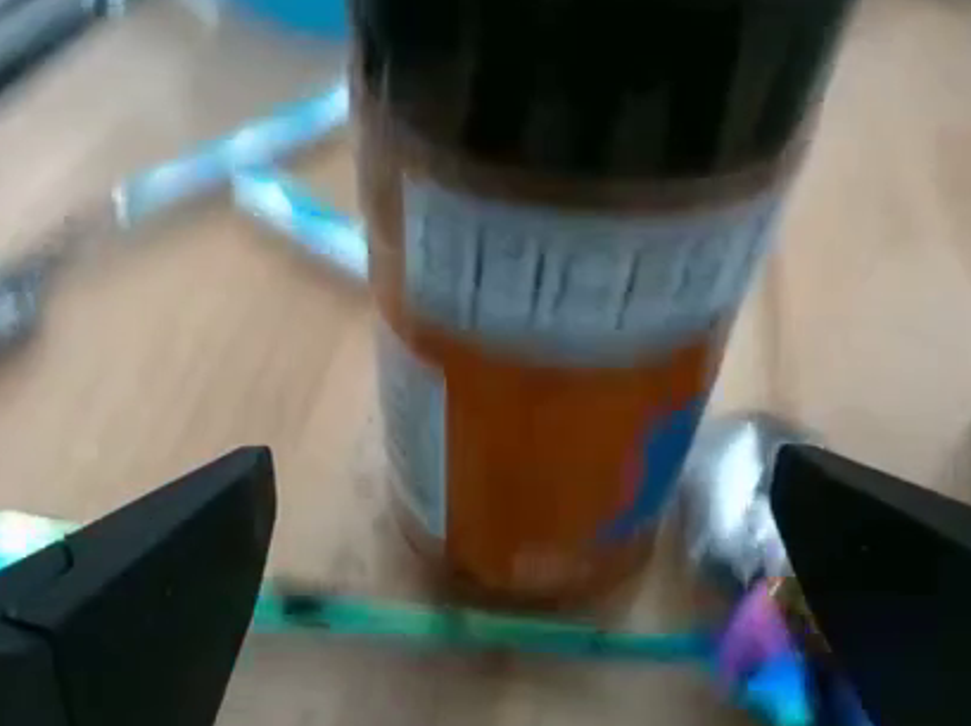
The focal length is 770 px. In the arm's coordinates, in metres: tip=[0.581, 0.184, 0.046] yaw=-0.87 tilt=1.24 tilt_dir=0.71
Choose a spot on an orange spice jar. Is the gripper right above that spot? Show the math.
Orange spice jar: at (599, 269)
Spot straight below the gripper: (513, 574)
Error right in the picture ≈ 0.003 m
Error up in the picture ≈ -0.020 m, after correcting for the viewing angle (in raw pixels, the point is above the landing spot)
Picture right, in the arm's axes = (cos(yaw), sin(yaw)) = (cos(-0.87), sin(-0.87)) = (0.645, -0.764)
Picture up, in the arm's axes = (-sin(yaw), cos(yaw)) = (0.764, 0.645)
Move = error right × picture right + error up × picture up = 0.003 × (0.645, -0.764) + (-0.020) × (0.764, 0.645) = (-0.013, -0.015) m
New position = tip + move = (0.581, 0.184) + (-0.013, -0.015) = (0.568, 0.169) m
Length of the move = √((-0.013)² + (-0.015)²) = 0.01985 m
Lined up (within 0.02 m)? 0.01985 < 0.02, so yes
